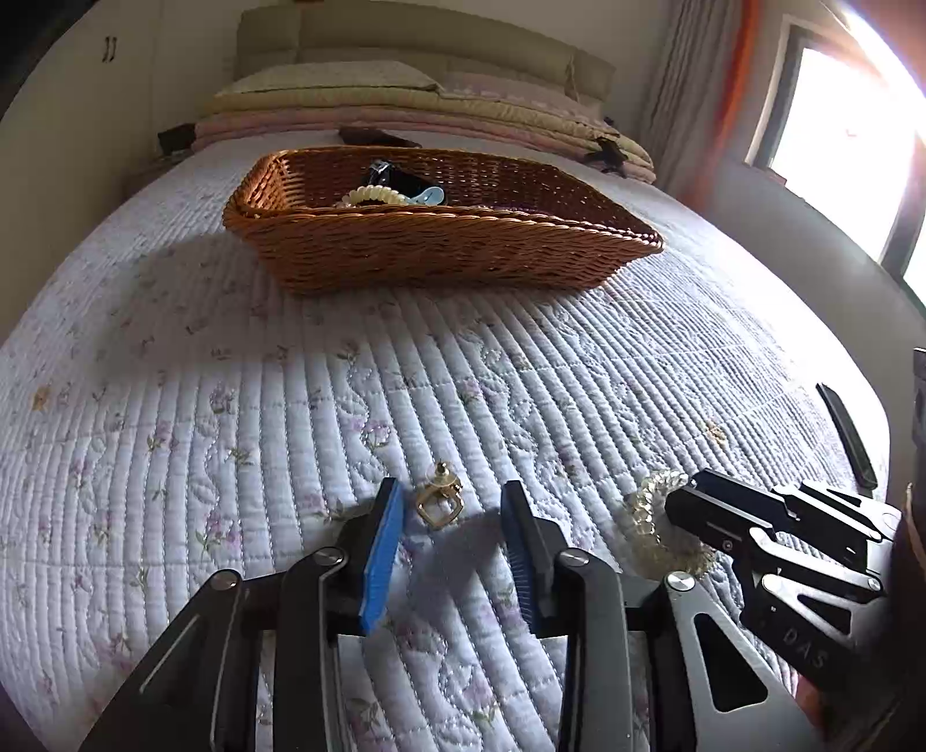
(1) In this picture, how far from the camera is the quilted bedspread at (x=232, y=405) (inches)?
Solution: 5.3
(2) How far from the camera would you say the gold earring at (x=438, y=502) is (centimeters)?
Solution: 12.4
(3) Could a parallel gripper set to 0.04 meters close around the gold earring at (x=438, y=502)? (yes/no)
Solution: yes
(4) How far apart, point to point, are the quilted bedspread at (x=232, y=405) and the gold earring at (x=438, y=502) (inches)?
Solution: 3.8
